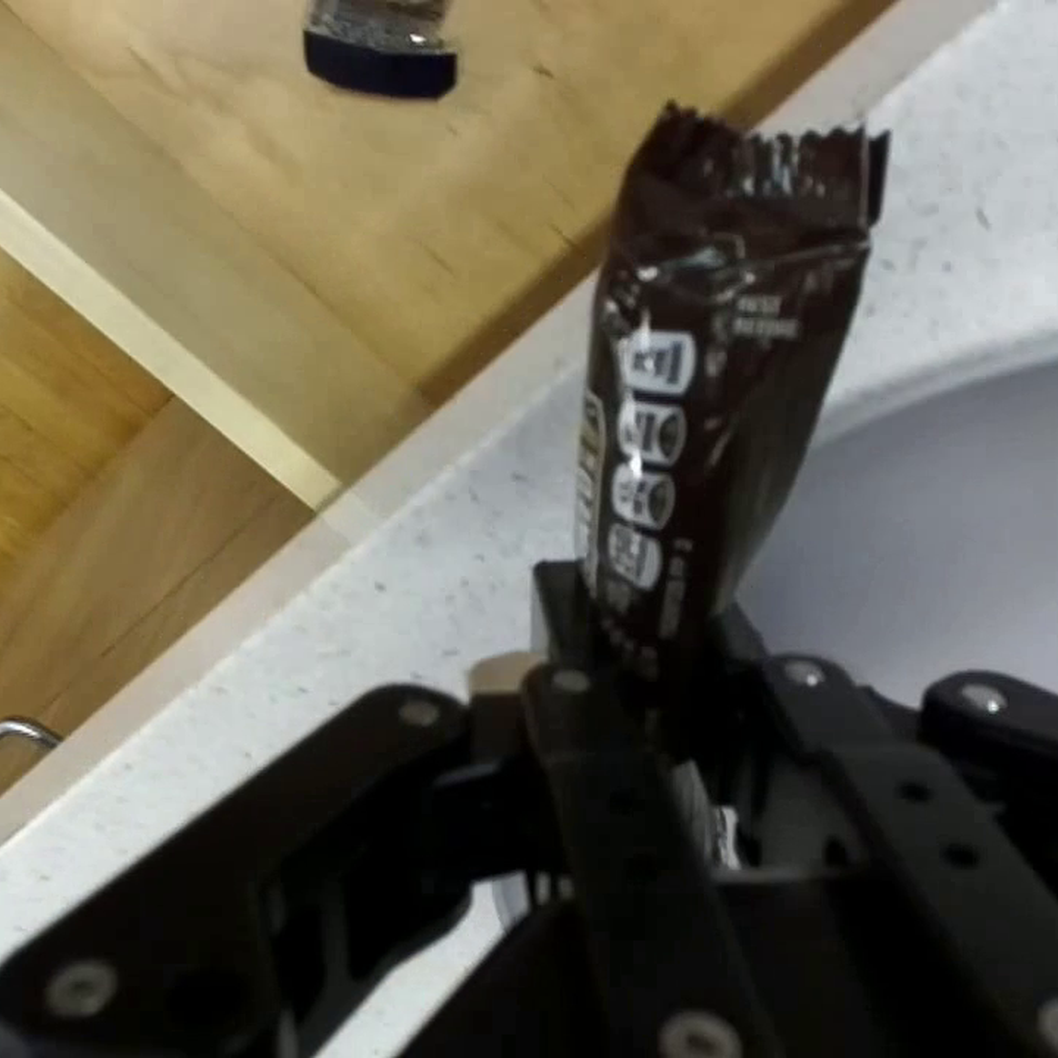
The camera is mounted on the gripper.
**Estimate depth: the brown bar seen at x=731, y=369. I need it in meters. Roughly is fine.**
0.12 meters

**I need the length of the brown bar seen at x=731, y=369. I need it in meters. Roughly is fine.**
0.07 meters

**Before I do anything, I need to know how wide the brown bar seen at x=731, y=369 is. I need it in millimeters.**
26 millimeters

